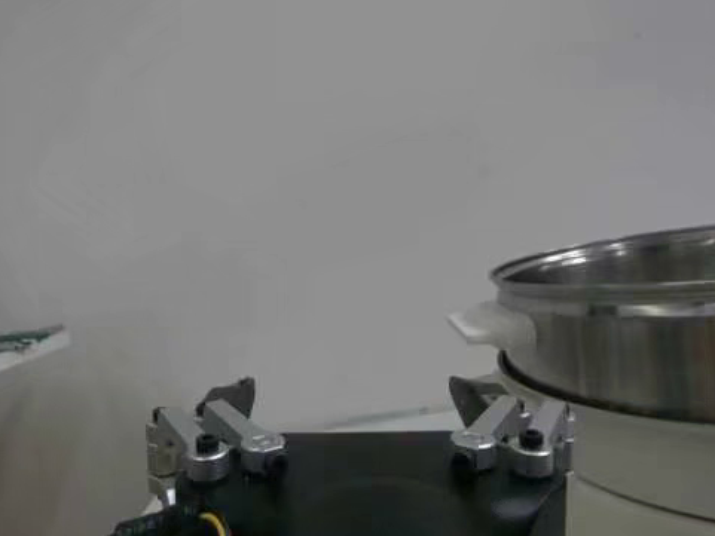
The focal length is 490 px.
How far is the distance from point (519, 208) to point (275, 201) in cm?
33.8

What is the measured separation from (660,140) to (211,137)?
24.13 inches

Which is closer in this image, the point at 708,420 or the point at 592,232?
the point at 708,420

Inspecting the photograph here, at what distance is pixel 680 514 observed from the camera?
276 mm

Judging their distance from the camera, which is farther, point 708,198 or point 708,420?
point 708,198

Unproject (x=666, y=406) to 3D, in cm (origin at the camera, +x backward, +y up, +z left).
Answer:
(-26.6, -7.3, -16.3)

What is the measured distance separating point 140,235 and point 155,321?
0.128 meters

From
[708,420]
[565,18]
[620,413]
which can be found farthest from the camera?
[565,18]

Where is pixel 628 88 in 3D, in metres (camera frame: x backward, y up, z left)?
(-0.669, 0.239, -0.359)

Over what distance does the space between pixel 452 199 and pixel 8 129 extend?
0.654m

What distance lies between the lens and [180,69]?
67.4 centimetres

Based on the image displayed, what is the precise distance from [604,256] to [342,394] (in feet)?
1.289

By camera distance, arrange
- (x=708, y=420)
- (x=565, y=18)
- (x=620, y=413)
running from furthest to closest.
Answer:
(x=565, y=18), (x=620, y=413), (x=708, y=420)

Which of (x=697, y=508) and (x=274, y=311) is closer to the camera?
(x=697, y=508)

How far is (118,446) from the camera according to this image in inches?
28.18

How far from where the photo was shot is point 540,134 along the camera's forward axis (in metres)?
0.676

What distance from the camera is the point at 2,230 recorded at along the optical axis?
0.696 meters

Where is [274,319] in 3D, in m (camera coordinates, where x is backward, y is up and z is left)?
(-0.701, -0.075, 0.121)

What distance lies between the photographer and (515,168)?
2.231ft

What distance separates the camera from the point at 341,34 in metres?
0.666

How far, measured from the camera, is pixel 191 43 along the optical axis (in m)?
0.671

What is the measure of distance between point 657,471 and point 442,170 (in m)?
0.477

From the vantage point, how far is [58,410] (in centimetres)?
71.4
